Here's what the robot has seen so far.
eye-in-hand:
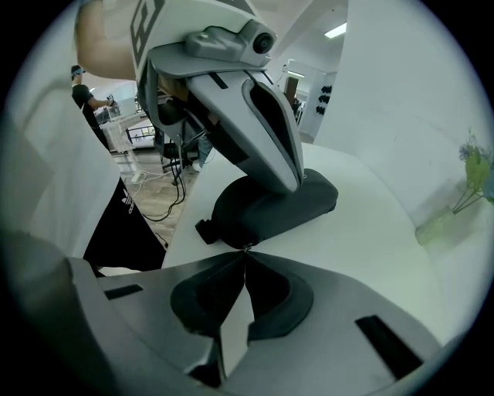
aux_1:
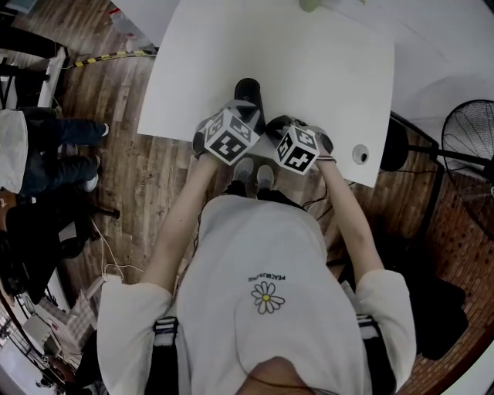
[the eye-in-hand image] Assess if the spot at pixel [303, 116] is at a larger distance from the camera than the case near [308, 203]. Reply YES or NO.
YES.
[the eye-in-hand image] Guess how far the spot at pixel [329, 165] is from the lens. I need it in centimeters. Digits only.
29.6
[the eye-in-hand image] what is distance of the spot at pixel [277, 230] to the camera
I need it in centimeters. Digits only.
10.9
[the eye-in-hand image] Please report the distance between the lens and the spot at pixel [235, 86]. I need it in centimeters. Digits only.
7.1
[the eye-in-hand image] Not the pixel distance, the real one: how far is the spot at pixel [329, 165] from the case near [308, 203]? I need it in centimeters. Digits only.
27.9
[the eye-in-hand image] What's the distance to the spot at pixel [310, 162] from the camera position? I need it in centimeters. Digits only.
28.8
